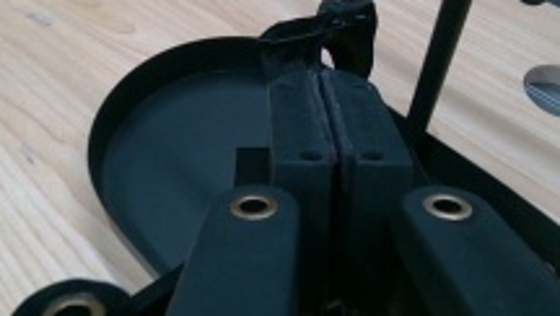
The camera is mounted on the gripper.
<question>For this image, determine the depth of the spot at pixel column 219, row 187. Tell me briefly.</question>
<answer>0.318 m.</answer>
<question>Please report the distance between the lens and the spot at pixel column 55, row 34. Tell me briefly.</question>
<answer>The depth is 0.394 m.</answer>
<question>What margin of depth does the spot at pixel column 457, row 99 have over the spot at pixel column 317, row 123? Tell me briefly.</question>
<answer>Depth difference is 0.272 m.</answer>
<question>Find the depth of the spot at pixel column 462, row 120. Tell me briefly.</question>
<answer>Roughly 0.356 m.</answer>
